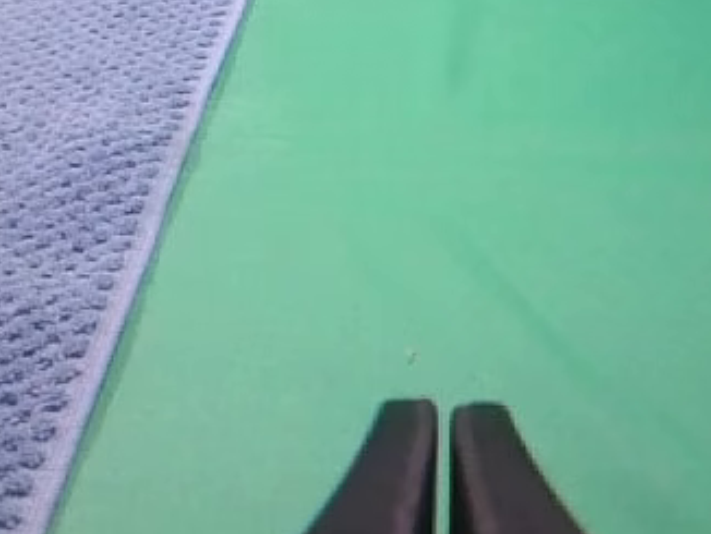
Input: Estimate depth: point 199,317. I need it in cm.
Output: 32.7 centimetres
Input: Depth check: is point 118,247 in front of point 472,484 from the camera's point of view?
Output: no
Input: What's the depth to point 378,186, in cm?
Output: 37.0 centimetres
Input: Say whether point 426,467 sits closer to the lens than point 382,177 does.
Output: yes
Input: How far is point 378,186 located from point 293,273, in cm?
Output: 5.0 centimetres
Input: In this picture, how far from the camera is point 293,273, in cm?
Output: 33.9 centimetres
